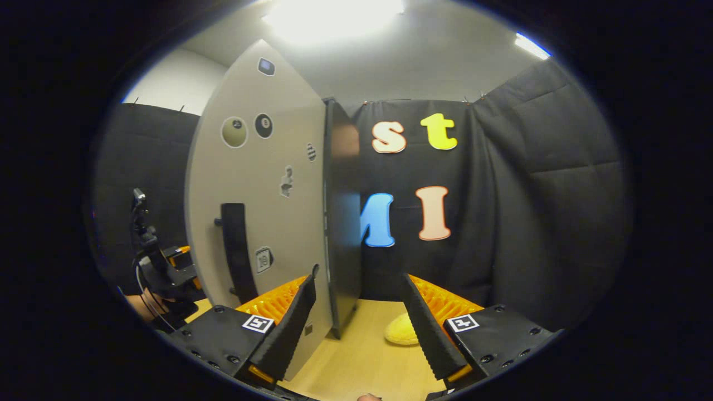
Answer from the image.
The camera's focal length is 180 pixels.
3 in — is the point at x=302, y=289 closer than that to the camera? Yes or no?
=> no
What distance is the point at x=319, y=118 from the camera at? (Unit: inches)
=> 17.2 in
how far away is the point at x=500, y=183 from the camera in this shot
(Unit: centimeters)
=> 65.4 cm
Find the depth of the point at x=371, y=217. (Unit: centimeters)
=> 89.5 cm
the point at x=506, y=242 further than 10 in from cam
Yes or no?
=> yes
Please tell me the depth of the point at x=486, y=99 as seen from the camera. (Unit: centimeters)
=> 66.9 cm
